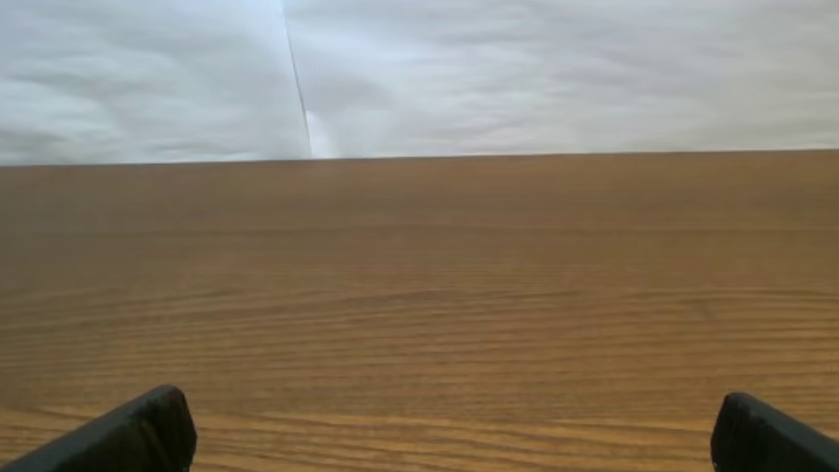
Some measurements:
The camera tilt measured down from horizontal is 30 deg.
